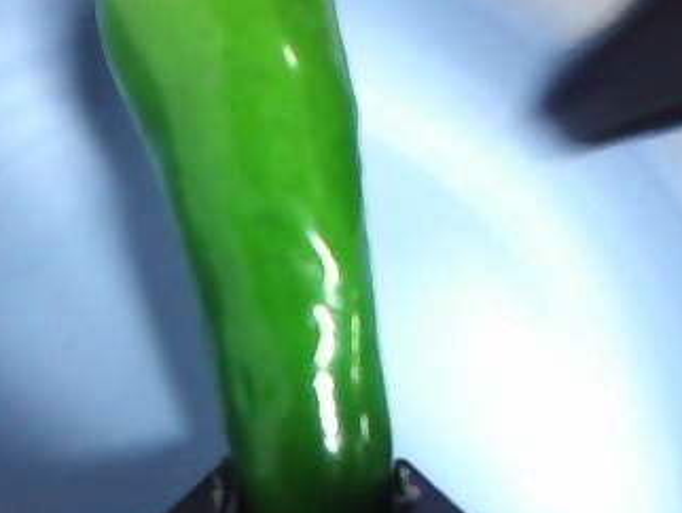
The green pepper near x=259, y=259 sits 13.5 centimetres from the camera.
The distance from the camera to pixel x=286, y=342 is 13.2 centimetres.
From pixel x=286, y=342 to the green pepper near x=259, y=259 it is 1.2 centimetres.
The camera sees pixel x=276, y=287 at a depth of 13.4 centimetres.
